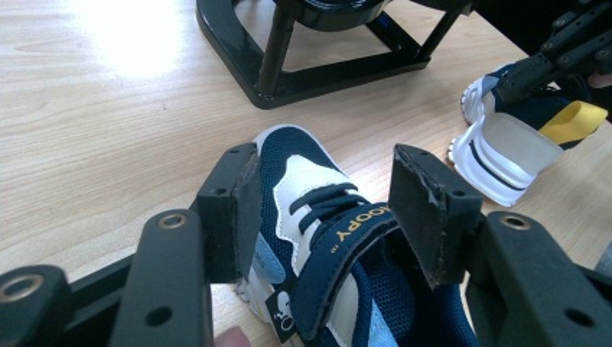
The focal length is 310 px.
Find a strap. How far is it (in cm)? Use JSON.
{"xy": [368, 223], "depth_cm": 13.5}
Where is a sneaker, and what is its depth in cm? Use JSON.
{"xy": [334, 286], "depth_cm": 12.3}
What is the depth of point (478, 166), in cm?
30.4
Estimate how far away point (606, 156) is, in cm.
43.7
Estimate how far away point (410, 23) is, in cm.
47.6
